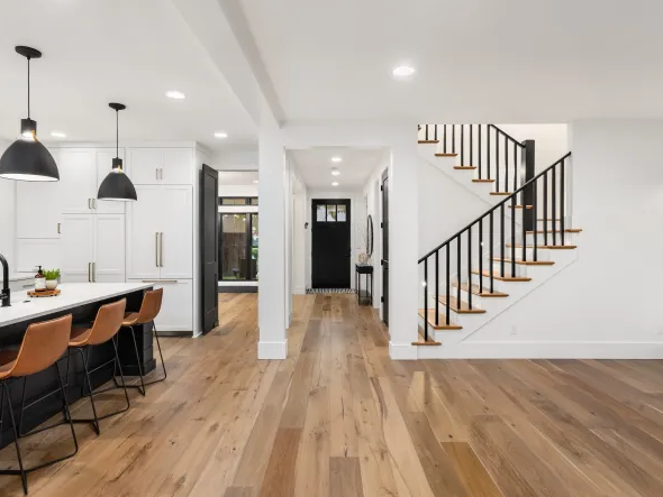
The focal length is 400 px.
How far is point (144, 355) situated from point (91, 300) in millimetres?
1096

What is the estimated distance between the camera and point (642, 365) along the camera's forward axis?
4.34m

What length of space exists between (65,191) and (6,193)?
75cm

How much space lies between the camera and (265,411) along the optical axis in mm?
3120

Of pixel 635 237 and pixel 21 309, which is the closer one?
pixel 21 309

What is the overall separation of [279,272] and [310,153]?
86.1 inches

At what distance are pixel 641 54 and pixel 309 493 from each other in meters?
3.78

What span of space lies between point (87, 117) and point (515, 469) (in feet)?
16.7

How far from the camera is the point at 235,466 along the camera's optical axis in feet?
7.67

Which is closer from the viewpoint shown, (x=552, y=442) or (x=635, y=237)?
(x=552, y=442)

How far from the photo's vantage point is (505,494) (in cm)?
208

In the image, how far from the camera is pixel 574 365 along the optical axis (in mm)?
4336

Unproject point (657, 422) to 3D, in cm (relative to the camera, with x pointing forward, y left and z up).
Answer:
(294, -240, -128)

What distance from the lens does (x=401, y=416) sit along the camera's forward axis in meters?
3.02

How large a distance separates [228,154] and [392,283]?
327cm

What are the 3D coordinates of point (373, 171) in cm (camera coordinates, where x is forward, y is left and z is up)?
(740, -78, 144)

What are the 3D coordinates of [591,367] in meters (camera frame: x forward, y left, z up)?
(4.26, -2.77, -1.27)

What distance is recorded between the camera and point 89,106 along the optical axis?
4.01 metres

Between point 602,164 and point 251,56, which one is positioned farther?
point 602,164

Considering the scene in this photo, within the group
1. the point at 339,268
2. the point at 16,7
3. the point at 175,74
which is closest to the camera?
the point at 16,7

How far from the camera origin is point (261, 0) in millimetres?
2287

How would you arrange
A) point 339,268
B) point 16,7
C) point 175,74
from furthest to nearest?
point 339,268 → point 175,74 → point 16,7

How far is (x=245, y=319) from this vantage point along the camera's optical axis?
689 cm
